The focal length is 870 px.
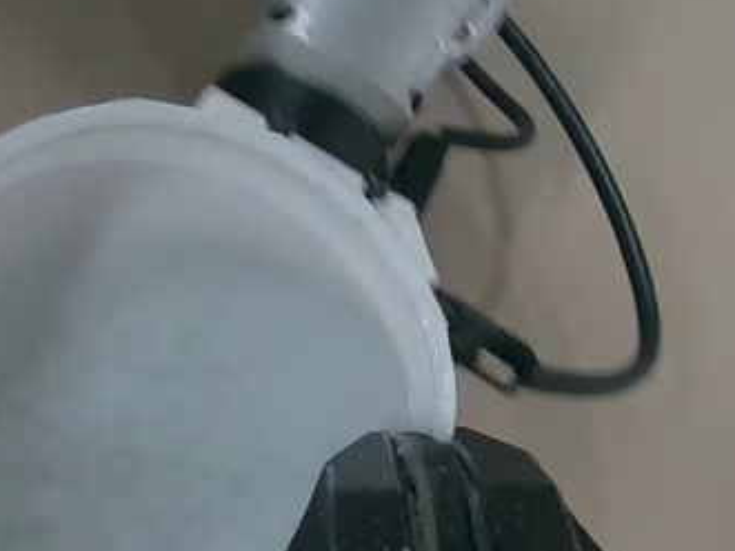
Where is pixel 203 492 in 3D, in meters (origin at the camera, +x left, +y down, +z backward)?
(0.022, 0.029, -0.115)

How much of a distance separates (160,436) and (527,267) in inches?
7.47

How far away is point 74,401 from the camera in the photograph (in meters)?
0.120

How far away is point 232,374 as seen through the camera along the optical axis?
0.394 ft

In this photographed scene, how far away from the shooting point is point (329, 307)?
117mm

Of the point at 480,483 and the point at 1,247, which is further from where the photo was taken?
the point at 1,247

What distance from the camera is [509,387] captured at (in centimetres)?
18.0

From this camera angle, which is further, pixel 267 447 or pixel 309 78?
pixel 309 78

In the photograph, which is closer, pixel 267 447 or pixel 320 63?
pixel 267 447

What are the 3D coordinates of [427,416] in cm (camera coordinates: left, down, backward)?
(-0.7, 1.6, -9.9)

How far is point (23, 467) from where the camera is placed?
0.114 m

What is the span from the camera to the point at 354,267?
0.114m

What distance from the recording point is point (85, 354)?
121 millimetres

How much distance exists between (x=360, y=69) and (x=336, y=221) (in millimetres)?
110

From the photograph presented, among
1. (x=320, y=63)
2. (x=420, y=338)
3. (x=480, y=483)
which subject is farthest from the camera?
(x=320, y=63)

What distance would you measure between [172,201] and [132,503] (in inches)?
1.59

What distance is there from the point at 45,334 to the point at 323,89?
11.4 cm

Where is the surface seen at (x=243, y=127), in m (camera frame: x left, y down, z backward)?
(0.015, -0.018, -0.109)

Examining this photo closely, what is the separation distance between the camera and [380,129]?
221 millimetres

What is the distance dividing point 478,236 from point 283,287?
0.572ft

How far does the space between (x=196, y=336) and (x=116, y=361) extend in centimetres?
1.2

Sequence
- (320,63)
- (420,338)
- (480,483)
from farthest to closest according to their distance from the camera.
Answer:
(320,63), (420,338), (480,483)

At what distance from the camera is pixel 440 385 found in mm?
100
